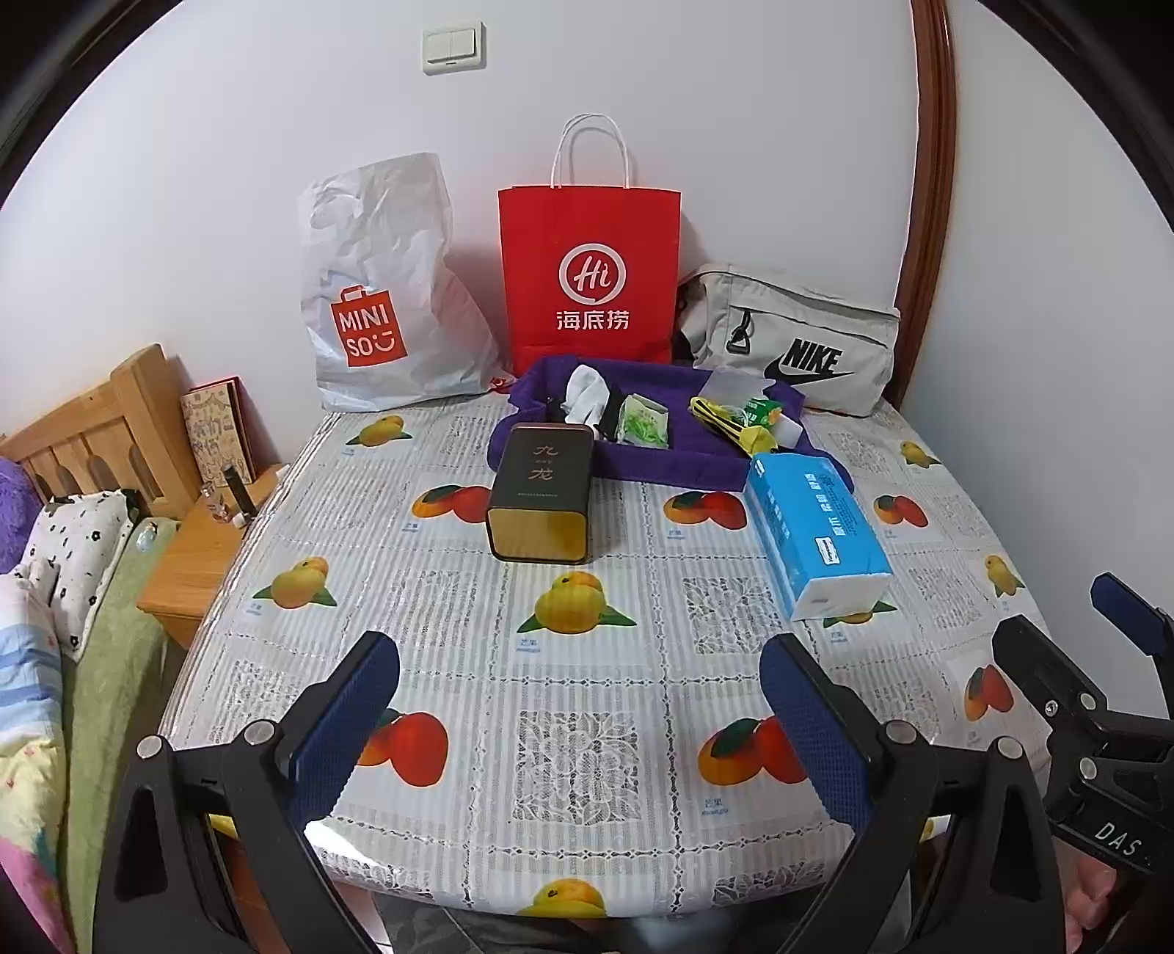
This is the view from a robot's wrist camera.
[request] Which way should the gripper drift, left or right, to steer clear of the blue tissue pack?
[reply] left
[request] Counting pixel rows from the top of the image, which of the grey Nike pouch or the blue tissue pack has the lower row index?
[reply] the grey Nike pouch
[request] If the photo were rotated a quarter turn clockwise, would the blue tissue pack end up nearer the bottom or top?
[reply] bottom
